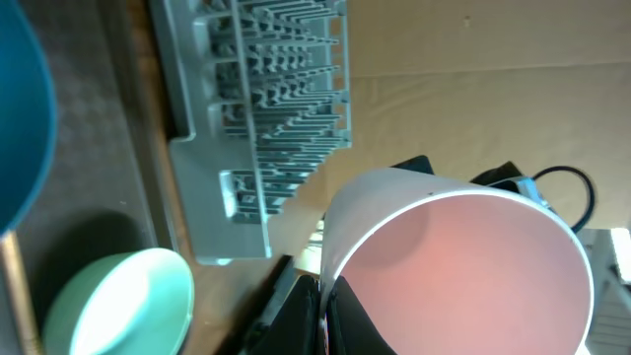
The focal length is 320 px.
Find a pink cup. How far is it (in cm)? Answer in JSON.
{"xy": [458, 259], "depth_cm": 13.8}
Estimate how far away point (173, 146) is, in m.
0.346
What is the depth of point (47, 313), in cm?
23.5
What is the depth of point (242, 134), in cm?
32.6
